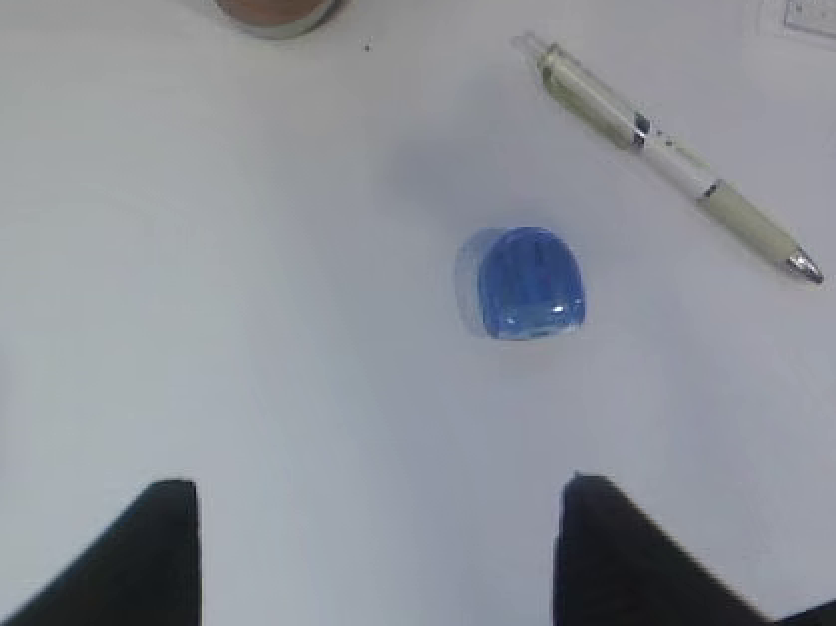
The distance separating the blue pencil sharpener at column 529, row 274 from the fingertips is 24.7 centimeters.
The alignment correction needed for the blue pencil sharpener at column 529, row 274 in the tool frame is 5.8 centimeters right and 5.0 centimeters down.
